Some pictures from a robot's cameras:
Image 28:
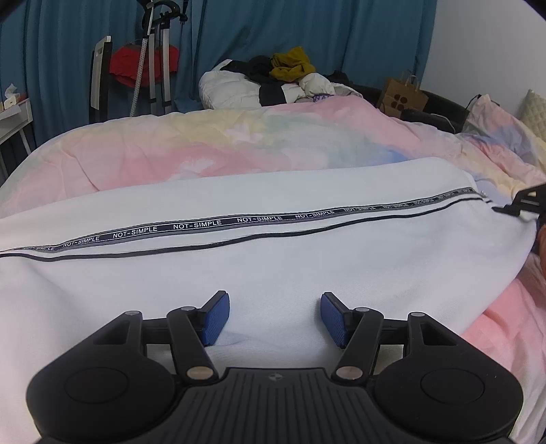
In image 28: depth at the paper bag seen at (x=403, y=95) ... 136 centimeters
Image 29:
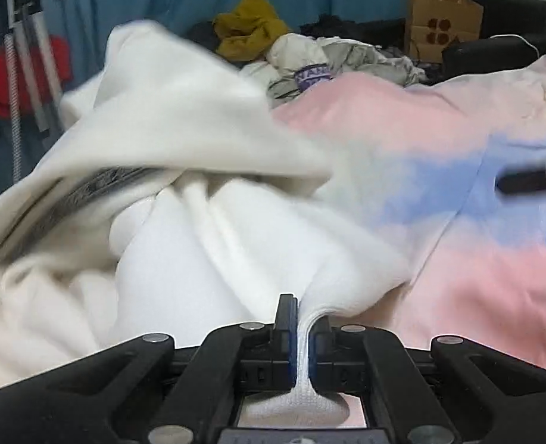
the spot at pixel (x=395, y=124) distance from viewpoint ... 62 centimeters
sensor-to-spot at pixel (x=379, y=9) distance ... 172 centimeters
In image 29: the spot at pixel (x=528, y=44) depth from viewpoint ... 114 centimeters
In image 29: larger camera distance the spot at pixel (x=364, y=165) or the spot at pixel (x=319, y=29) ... The spot at pixel (x=319, y=29)
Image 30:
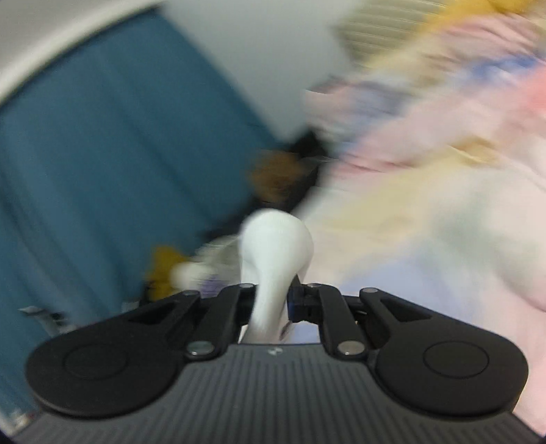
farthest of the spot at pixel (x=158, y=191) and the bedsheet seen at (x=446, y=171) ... The spot at pixel (x=158, y=191)
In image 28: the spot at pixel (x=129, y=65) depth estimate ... 101 centimeters
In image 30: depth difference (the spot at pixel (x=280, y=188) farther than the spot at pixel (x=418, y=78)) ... 97 centimeters
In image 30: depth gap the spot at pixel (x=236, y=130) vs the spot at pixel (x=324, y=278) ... 121 centimeters
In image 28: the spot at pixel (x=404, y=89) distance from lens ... 133 centimeters
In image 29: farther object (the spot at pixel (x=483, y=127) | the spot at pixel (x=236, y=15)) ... The spot at pixel (x=236, y=15)
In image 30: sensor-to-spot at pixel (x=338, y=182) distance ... 65 centimeters
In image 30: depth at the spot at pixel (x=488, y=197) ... 24 centimeters
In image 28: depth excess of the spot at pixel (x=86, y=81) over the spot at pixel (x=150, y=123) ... 59 centimeters
